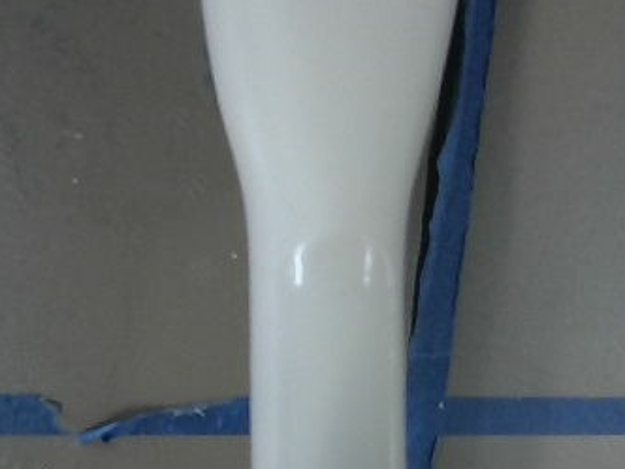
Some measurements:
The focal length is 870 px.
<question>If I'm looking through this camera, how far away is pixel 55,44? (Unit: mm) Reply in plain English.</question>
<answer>About 170 mm.</answer>
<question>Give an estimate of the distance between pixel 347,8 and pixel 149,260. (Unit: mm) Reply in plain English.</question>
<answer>About 74 mm.</answer>
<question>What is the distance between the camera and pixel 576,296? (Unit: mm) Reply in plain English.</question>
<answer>The camera is 203 mm from pixel 576,296.</answer>
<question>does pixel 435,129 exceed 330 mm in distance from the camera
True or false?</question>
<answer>false</answer>
